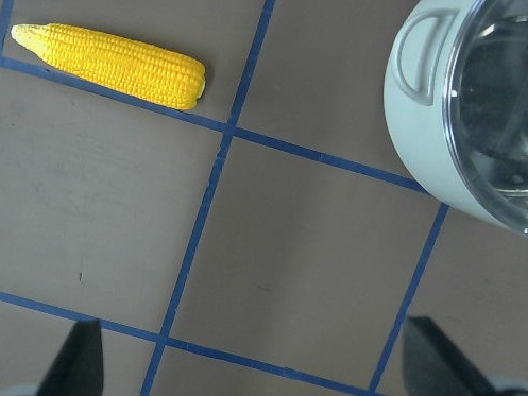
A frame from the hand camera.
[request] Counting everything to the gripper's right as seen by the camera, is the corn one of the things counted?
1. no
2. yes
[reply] 1
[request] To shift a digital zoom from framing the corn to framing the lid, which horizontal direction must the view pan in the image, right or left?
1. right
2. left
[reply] 1
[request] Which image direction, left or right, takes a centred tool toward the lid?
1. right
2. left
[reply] 1
